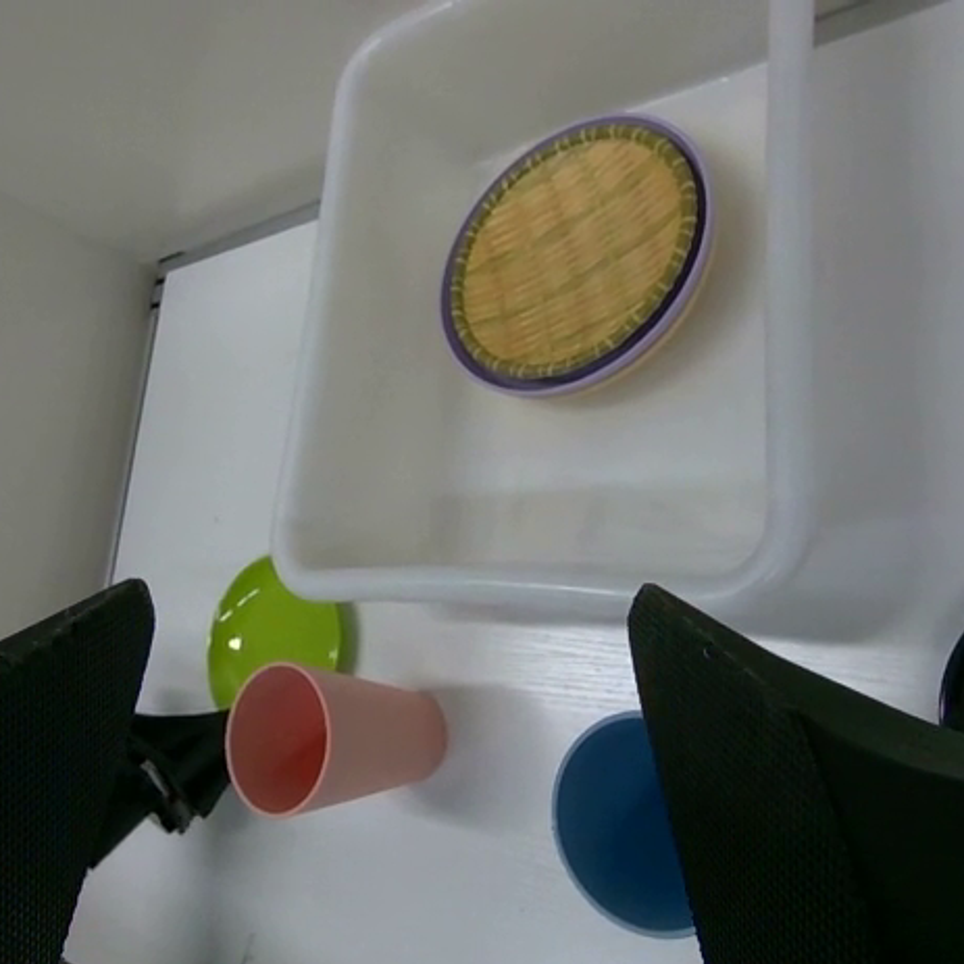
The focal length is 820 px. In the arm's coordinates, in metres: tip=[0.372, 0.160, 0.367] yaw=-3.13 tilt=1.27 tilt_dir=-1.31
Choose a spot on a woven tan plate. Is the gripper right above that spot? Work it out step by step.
Woven tan plate: at (575, 255)
Going straight down, the gripper lands at: (847, 702)
Error right in the picture ~ -0.114 m
Error up in the picture ~ 0.288 m
Picture right, in the arm's axes = (cos(yaw), sin(yaw)) = (cos(-3.13), sin(-3.13)) = (-1.000, -0.012)
Picture up, in the arm's axes = (-sin(yaw), cos(yaw)) = (0.012, -1.000)
Move = error right * picture right + error up * picture up = -0.114 * (-1.000, -0.012) + 0.288 * (0.012, -1.000) = (0.117, -0.287) m
Target = tip + move = (0.372, 0.160) + (0.117, -0.287) = (0.489, -0.127) m
Length of the move = sqrt(0.117**2 + (-0.287)**2) = 0.310 m
Lined up (within 0.02 m)? 0.310 >= 0.02, so no
